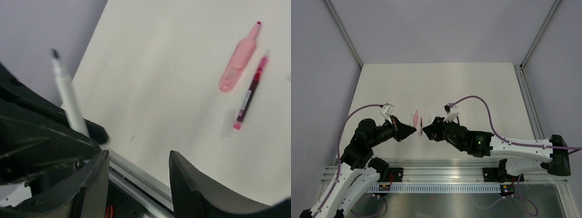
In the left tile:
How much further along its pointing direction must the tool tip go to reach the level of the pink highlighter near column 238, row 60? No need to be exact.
23 cm
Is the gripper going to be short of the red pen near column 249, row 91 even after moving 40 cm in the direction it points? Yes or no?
No
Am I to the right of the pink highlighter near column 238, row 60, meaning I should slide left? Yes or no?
No
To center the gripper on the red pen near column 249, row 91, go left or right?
Right
